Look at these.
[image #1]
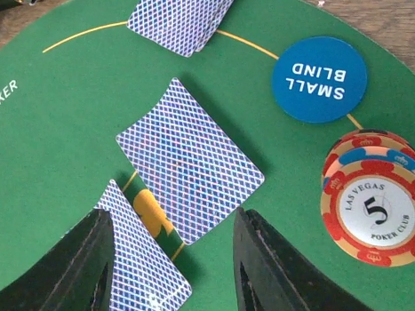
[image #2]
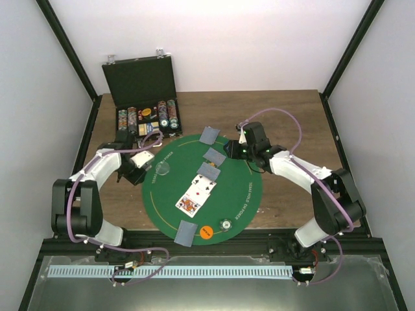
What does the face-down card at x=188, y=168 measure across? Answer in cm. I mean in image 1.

5.7

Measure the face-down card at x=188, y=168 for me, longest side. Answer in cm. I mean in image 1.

8.4

